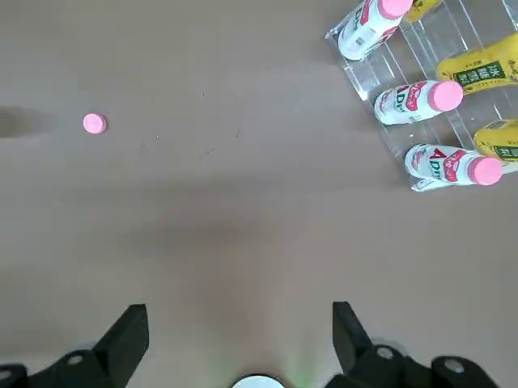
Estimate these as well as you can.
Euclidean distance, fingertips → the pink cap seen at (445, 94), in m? about 0.409 metres
